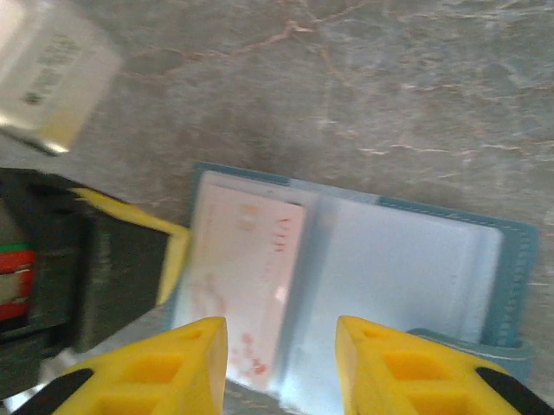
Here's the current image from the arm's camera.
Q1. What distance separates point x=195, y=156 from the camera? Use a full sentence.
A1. In this image, the depth of point x=195, y=156 is roughly 18.9 centimeters.

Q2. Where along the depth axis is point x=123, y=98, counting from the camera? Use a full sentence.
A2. The range from the camera to point x=123, y=98 is 21.4 centimeters.

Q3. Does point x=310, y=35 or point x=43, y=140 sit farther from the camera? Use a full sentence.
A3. Between point x=310, y=35 and point x=43, y=140, the object deeper in the scene is point x=310, y=35.

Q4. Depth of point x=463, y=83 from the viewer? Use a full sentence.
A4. Point x=463, y=83 appears at a camera distance of 13.7 centimeters.

